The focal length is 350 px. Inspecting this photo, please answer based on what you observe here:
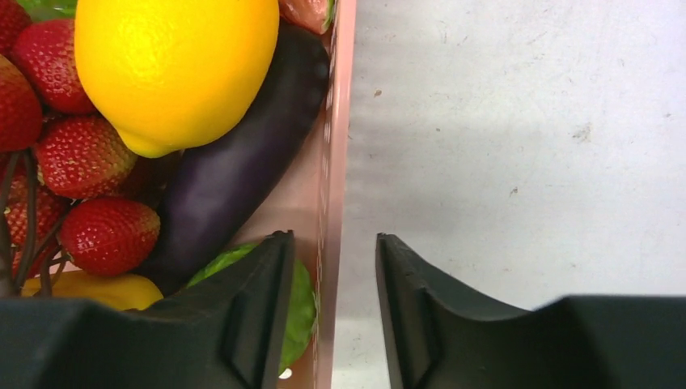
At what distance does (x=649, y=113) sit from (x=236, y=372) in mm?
272

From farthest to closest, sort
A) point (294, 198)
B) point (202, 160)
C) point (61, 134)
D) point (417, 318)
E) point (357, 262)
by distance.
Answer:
point (357, 262) → point (294, 198) → point (202, 160) → point (61, 134) → point (417, 318)

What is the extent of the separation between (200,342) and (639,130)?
27.3cm

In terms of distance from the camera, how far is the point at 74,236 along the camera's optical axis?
0.468 ft

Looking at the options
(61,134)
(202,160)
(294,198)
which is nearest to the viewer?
(61,134)

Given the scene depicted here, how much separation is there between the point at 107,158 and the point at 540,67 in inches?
9.24

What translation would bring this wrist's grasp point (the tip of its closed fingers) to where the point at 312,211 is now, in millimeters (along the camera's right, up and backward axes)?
(-13, 8, -57)

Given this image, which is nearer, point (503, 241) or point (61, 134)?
point (61, 134)

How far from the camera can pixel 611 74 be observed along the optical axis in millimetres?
211

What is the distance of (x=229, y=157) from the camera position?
16.9 centimetres

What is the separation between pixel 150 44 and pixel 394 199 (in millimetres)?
155

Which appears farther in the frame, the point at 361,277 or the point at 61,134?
the point at 361,277

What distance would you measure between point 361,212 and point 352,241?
20mm

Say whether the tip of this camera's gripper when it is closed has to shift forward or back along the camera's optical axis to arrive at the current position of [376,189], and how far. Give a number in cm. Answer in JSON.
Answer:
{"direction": "forward", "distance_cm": 6.9}

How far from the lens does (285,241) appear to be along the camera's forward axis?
0.464 ft

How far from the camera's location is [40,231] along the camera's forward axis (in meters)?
0.150

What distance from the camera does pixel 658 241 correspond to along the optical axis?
23.2 cm

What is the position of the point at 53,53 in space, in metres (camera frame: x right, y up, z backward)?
(-0.104, 0.051, -0.126)

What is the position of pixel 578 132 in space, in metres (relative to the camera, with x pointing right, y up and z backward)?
(0.148, 0.038, -0.217)

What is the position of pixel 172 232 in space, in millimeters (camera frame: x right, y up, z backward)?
(-80, -19, -168)

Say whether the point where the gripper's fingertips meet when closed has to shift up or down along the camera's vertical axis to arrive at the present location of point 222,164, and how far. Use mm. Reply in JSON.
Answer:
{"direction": "up", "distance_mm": 33}

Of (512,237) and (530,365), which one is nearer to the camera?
(530,365)

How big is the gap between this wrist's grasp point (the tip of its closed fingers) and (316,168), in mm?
63

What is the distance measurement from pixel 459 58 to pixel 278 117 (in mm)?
115

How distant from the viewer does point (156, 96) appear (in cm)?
11.0

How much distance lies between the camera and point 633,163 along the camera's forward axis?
22.2 centimetres

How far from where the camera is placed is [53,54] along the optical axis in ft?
0.414
